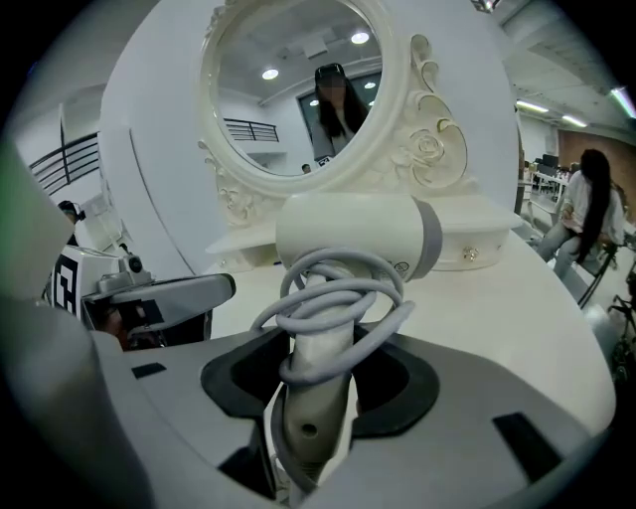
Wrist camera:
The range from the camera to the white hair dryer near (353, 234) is 0.097 m.
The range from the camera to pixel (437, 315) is 0.158 m.
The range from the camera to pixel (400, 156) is 0.230 m.
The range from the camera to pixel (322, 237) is 0.099 m.
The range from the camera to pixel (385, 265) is 0.092 m.
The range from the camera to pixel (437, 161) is 0.203 m.
